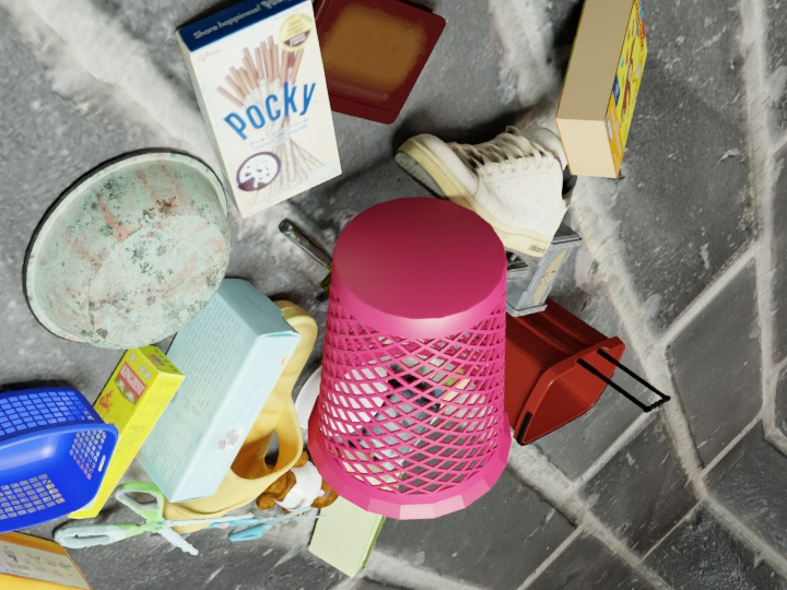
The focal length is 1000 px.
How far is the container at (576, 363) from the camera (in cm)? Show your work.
Edge pixels: (514, 439), (669, 396)
Actual size across the line of sight ≈ 18.1 cm
Apparent size = √((669 - 514)² + (439 - 396)²) = 161 px
Distance = focal length × actual size / apparent size = 1000 × 18.1 / 161 = 112.4 cm
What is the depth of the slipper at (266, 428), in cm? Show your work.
Edge pixels: (292, 302), (173, 521)
Actual size across the line of sight ≈ 22.0 cm
Apparent size = √((292 - 173)² + (521 - 302)²) = 249 px
Distance = focal length × actual size / apparent size = 1000 × 22.0 / 249 = 88.4 cm
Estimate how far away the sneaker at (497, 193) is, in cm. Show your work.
Edge pixels: (396, 162), (567, 162)
Actual size across the line of sight ≈ 14.5 cm
Apparent size = 567 - 396 = 171 px
Distance = focal length × actual size / apparent size = 1000 × 14.5 / 171 = 84.8 cm
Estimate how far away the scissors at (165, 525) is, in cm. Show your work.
Edge pixels: (53, 539), (261, 520)
Actual size across the line of sight ≈ 18.1 cm
Apparent size = √((261 - 53)² + (539 - 520)²) = 209 px
Distance = focal length × actual size / apparent size = 1000 × 18.1 / 209 = 86.6 cm
